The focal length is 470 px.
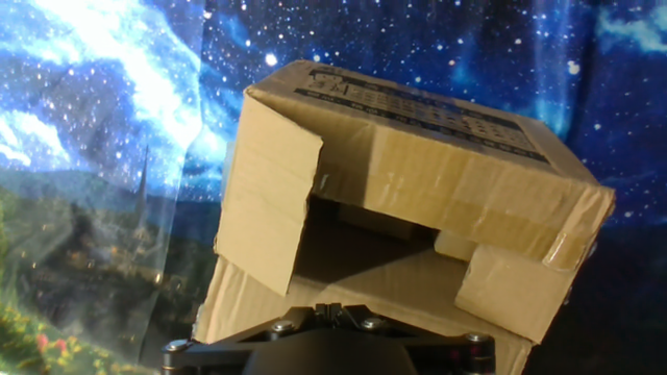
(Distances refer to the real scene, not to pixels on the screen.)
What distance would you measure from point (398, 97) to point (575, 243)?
141 millimetres

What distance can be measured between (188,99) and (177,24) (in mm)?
60

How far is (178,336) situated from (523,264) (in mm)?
352

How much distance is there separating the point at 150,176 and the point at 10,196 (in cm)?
14.5

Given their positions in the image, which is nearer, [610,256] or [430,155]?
[430,155]

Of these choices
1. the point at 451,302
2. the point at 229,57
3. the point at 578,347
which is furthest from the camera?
the point at 578,347

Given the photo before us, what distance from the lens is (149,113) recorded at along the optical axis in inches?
16.13

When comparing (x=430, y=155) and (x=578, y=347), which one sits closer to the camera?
(x=430, y=155)

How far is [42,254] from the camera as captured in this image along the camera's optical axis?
1.525 ft

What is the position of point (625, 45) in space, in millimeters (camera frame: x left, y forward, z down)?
(-216, 352, -103)

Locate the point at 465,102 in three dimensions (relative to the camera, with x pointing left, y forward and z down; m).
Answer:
(-0.100, 0.368, -0.063)

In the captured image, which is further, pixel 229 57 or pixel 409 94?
pixel 229 57

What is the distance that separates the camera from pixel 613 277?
0.43 metres

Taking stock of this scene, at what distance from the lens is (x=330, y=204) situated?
0.36 m

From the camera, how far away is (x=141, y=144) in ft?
1.39

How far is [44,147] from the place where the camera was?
432mm

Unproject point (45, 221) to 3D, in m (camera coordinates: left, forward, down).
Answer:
(0.283, 0.459, 0.037)

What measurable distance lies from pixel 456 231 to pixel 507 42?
0.17 meters

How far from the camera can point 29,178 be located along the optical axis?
0.45 meters

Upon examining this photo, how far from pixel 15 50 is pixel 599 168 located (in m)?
0.50

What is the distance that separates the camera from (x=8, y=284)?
460 millimetres

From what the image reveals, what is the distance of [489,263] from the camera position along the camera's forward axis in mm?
290

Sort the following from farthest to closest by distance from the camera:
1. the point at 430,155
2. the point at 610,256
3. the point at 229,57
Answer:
the point at 610,256 → the point at 229,57 → the point at 430,155
